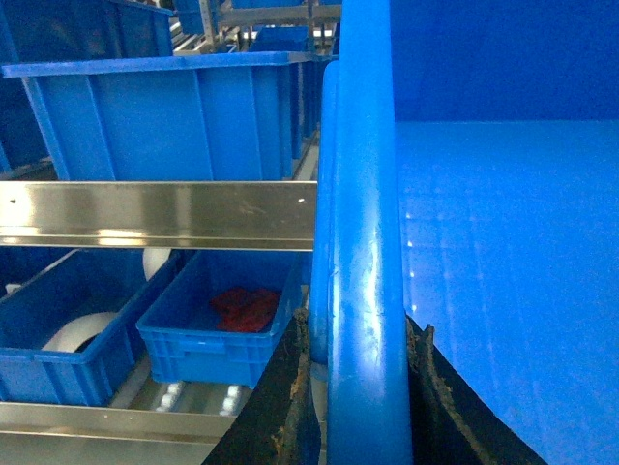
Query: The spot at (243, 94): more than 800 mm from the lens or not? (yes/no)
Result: No.
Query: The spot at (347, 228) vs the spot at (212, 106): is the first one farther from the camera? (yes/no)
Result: No.
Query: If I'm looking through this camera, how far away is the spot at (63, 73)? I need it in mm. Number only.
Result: 450
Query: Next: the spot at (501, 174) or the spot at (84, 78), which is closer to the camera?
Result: spot at (501, 174)
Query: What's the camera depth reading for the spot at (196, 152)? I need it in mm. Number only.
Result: 484
